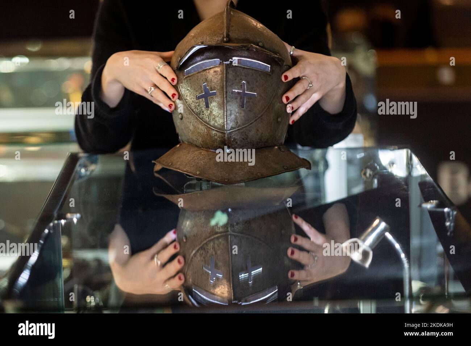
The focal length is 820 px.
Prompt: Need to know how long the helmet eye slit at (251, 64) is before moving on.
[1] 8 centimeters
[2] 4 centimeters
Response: [1] 8 centimeters

